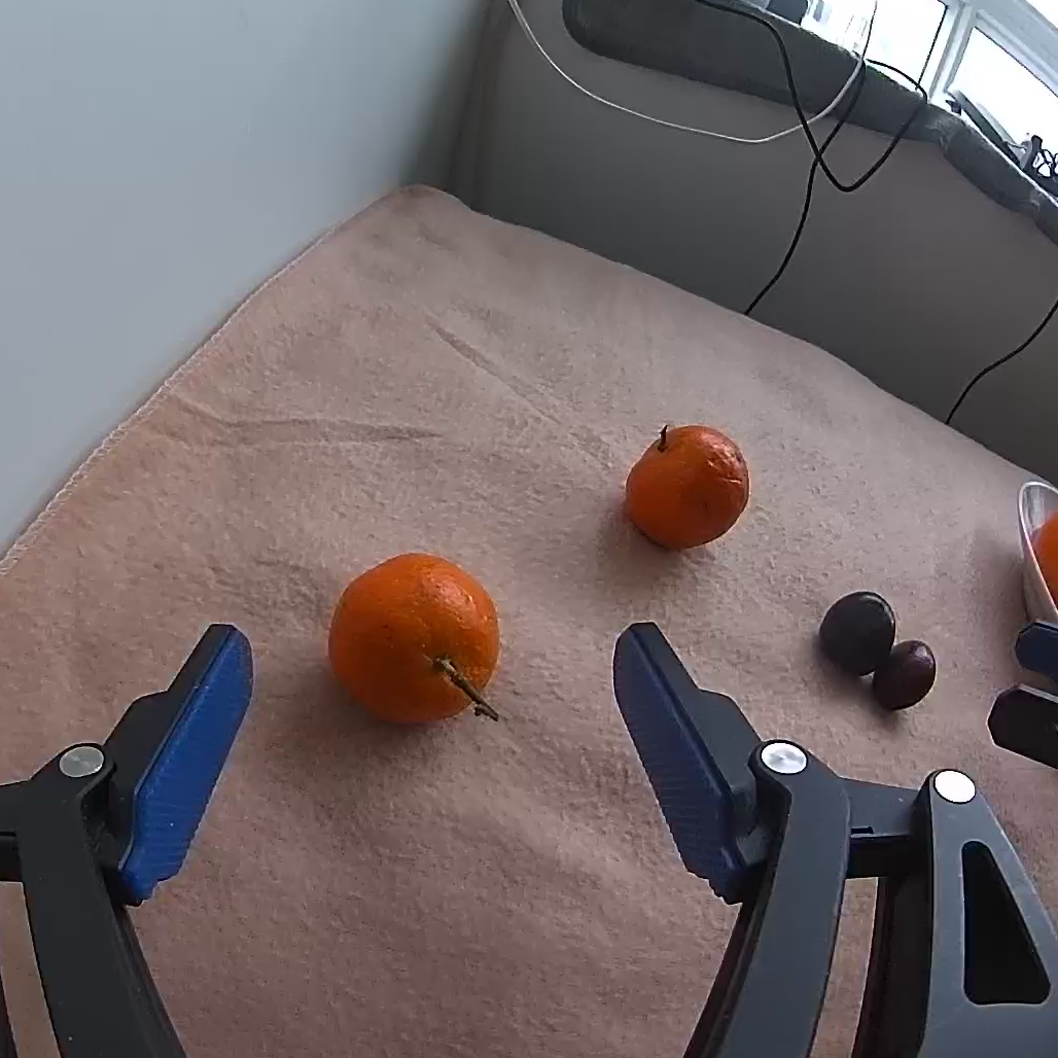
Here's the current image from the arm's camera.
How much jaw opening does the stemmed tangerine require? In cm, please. 3.6 centimeters
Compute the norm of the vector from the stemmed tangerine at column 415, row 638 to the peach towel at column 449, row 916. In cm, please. 6.0 centimeters
